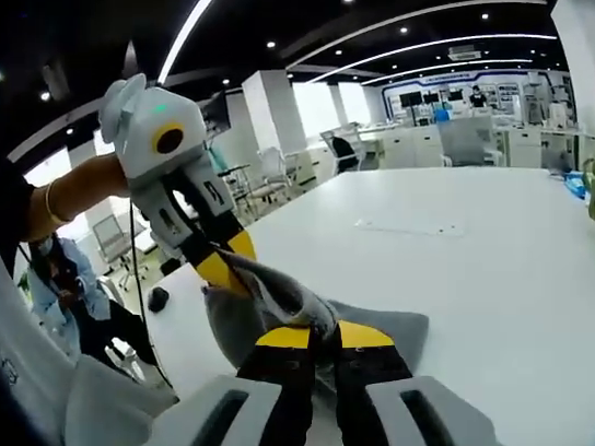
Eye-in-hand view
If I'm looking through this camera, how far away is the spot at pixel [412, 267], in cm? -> 39.3 centimetres.
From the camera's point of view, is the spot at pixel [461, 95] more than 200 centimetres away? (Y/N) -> Y.
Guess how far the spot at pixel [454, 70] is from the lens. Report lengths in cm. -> 435.3 centimetres.
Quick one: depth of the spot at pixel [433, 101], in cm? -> 437.2 centimetres.
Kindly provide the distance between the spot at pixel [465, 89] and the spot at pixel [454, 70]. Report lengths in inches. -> 29.7 inches.
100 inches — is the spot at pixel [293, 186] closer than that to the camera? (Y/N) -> N.
